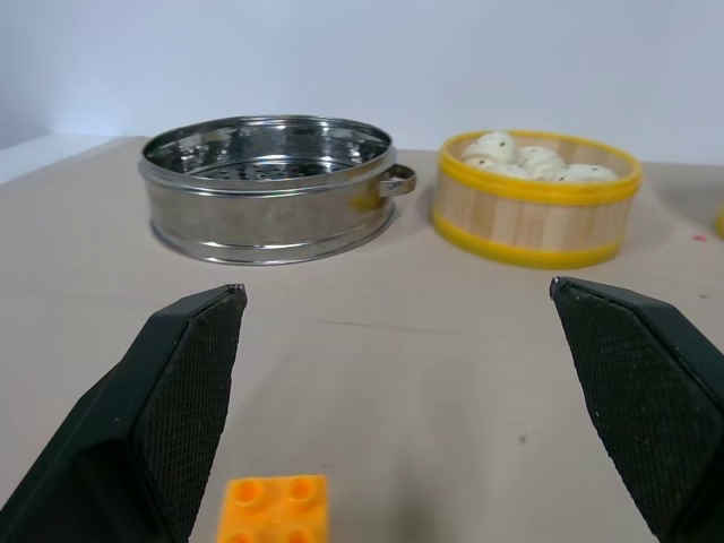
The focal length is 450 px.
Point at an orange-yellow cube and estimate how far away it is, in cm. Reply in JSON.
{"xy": [267, 509], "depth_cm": 14.6}
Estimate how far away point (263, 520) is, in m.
0.142
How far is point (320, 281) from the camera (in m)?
0.344
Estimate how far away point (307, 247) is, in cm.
34.9
